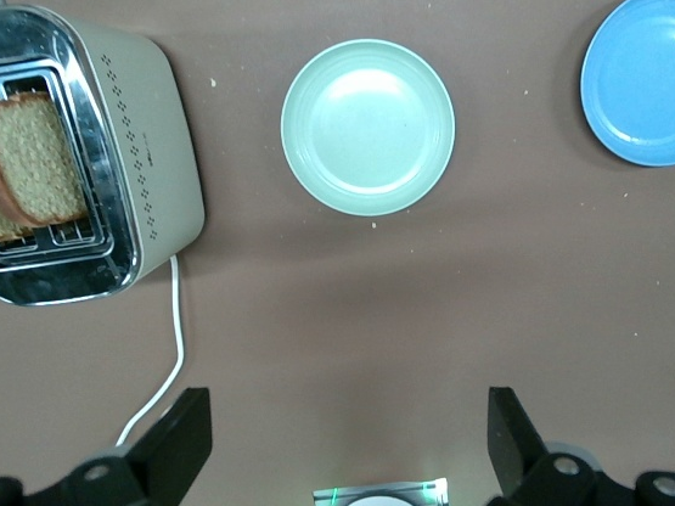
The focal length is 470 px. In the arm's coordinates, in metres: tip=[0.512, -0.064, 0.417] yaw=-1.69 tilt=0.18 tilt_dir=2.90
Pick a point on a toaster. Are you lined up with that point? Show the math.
Toaster: pixel (107, 79)
Going straight down, the gripper lands at: (379, 179)
Gap right in the image: about -0.226 m
Gap up in the image: about 0.118 m
Image right, in the arm's axes = (cos(yaw), sin(yaw)) = (cos(-1.69), sin(-1.69)) = (-0.119, -0.993)
Image up, in the arm's axes = (-sin(yaw), cos(yaw)) = (0.993, -0.119)
Move = gap right * image right + gap up * image up = -0.226 * (-0.119, -0.993) + 0.118 * (0.993, -0.119) = (0.144, 0.210) m
Goal = tip + move = (0.512, -0.064) + (0.144, 0.210) = (0.656, 0.146) m
Length of the move = sqrt(0.144^2 + 0.210^2) = 0.255 m
Lined up (within 0.02 m)? 0.255 >= 0.02, so no
